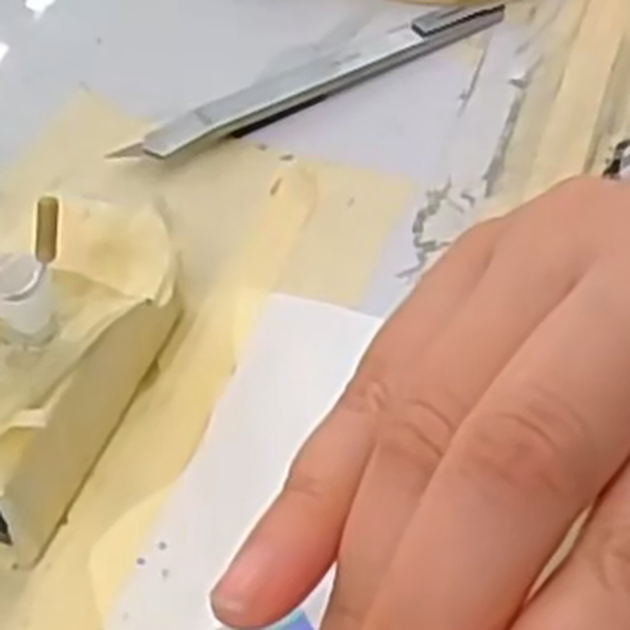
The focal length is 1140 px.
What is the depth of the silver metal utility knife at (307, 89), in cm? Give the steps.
Edge pixels: (132, 158), (485, 5)
True span across the line of sight ≈ 11.8 cm
Apparent span = √((485 - 132)² + (158 - 5)²) = 385 px
Depth = focal length · true span / apparent span = 1140 · 11.8 / 385 = 34.9 cm
